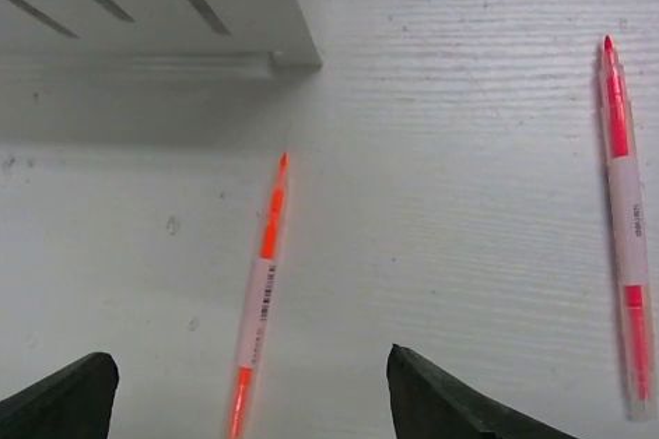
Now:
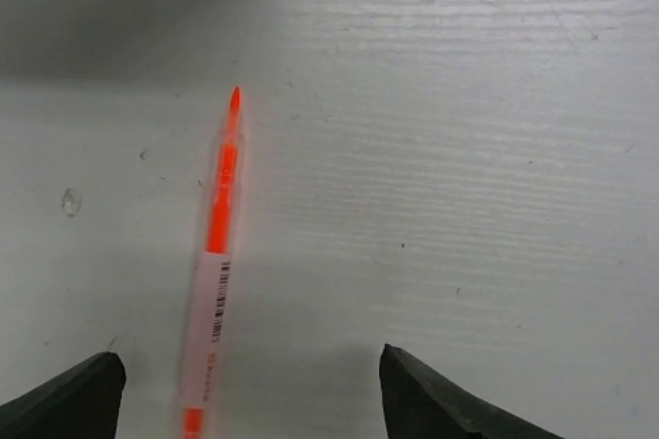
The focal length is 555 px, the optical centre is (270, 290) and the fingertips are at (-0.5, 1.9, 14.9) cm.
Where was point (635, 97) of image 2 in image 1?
[551, 161]
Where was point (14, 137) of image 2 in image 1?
[139, 183]
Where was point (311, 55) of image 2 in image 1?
[333, 133]
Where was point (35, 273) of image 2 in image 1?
[146, 271]
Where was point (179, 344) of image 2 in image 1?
[238, 322]
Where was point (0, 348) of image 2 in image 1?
[117, 323]
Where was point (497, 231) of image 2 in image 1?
[459, 251]
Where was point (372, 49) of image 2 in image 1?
[373, 130]
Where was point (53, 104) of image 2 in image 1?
[166, 163]
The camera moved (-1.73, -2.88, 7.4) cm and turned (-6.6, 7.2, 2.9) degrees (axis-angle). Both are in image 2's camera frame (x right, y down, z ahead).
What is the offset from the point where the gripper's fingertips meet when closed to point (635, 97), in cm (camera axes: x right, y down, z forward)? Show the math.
Same point in image 1: (551, 161)
Lens distortion: small
Without the rotation = (551, 161) rotated by (6.6, -7.2, -2.9) degrees = (468, 88)
Disparity in x = 468 - 635 = -167 px
Pixels from centre = 468 - 270 = 198 px
Depth = (focal length * move right - pixels from centre * move ahead) / disparity = (555 * (-1.73) - 198 * 7.4) / (-167) = (-960.15 - 1465.2) / (-167) = -2425.35 / (-167) = 14.5 cm
Right of the camera ~ 9.7 cm
Down from the camera ~ -5.2 cm
From the fingertips = (right, down, depth) - fingertips = (9.7, -5.2, 14.5) - (-0.5, 1.9, 14.9) = (10.2, -7.1, -0.4) cm
Between the fingers? no
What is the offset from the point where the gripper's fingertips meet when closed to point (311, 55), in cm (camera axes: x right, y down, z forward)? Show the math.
Same point in image 1: (333, 133)
Lens distortion: small
Without the rotation = (333, 133) rotated by (6.6, -7.2, -2.9) degrees = (254, 61)
Disparity in x = 254 - 311 = -57 px
Pixels from centre = 254 - 270 = -16 px
Depth = (focal length * move right - pixels from centre * move ahead) / disparity = (555 * (-1.73) - (-16) * 7.4) / (-57) = (-960.15 - (-118.4)) / (-57) = -841.75 / (-57) = 14.8 cm
Right of the camera = (x - centre x) * depth / focal length = (311 - 270) * 14.8 / 555 = 1.1 cm
Down from the camera = (y - centre y) * depth / focal length = (55 - 290) * 14.8 / 555 = -6.3 cm
From the fingertips = (right, down, depth) - fingertips = (1.1, -6.3, 14.8) - (-0.5, 1.9, 14.9) = (1.6, -8.2, -0.1) cm
Between the fingers? no
